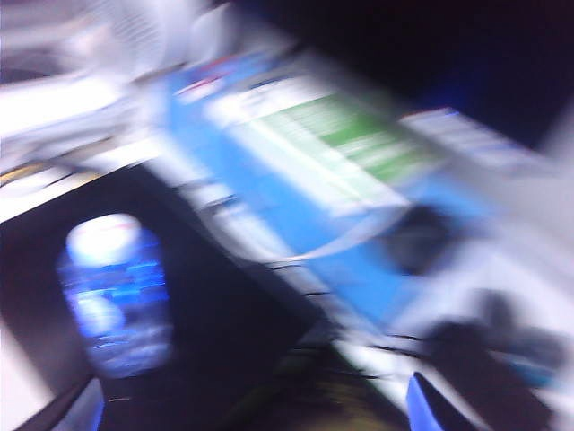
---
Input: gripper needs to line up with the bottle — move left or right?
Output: left
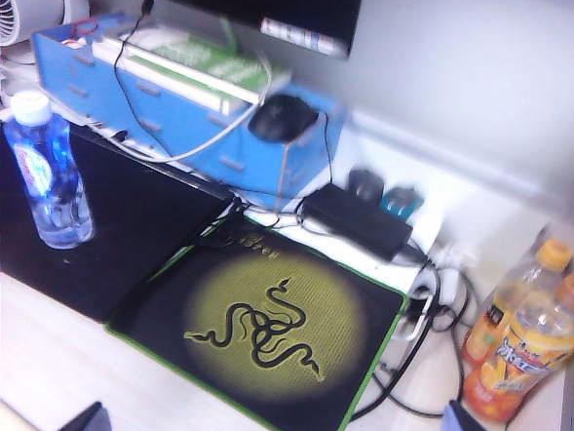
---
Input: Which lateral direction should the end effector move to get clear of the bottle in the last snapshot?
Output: right
